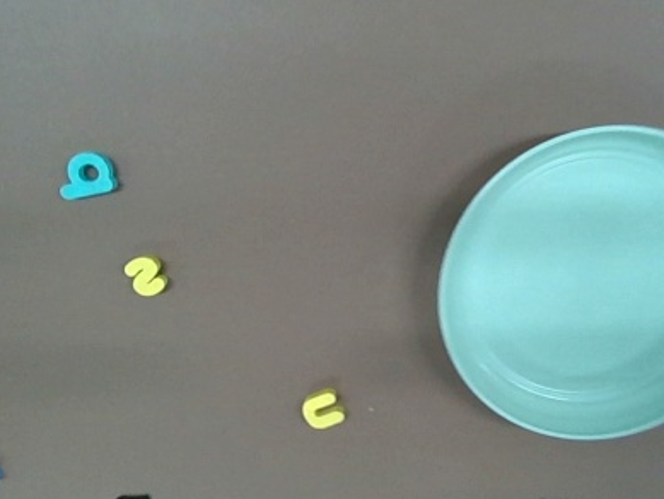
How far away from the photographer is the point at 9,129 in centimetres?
40.7

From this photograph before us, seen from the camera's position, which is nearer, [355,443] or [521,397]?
[521,397]

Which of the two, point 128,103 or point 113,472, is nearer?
point 128,103

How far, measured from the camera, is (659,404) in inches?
15.89

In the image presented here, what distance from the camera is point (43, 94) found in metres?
0.400

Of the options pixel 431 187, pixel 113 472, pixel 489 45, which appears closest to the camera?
pixel 489 45

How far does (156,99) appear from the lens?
395mm

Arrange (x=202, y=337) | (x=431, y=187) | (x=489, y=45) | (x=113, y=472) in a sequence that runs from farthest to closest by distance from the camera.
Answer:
(x=113, y=472), (x=202, y=337), (x=431, y=187), (x=489, y=45)

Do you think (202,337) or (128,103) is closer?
(128,103)

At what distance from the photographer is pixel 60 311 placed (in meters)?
0.435

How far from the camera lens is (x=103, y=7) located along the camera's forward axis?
0.384 meters

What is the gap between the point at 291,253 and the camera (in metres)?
0.414

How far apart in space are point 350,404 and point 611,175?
0.724 ft

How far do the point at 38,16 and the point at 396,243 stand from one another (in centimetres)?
24.0

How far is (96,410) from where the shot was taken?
45.3cm

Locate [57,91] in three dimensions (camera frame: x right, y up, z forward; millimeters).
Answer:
(-157, 91, 399)

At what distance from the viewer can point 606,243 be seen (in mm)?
393

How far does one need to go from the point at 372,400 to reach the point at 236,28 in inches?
9.64

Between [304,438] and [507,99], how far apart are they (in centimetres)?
25.6

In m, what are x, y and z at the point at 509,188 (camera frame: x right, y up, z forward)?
(0.105, 0.036, 0.384)

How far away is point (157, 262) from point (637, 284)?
0.300 metres

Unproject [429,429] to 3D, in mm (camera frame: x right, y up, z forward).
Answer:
(66, -122, 439)

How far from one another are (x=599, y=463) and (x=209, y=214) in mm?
311
